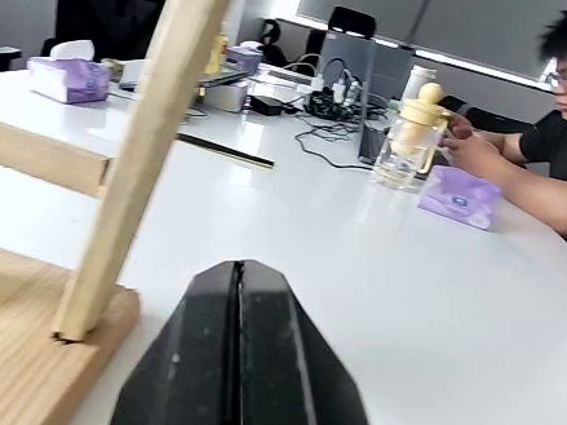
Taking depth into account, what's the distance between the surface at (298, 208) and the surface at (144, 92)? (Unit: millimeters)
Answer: approx. 416 millimeters
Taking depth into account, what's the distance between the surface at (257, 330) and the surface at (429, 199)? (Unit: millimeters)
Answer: approx. 701 millimeters
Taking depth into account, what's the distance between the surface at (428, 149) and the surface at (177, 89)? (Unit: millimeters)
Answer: approx. 661 millimeters
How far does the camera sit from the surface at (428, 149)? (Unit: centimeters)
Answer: approx. 75.8 centimeters
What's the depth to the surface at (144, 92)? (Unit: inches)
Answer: approx. 7.0 inches
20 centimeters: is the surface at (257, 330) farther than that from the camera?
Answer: no
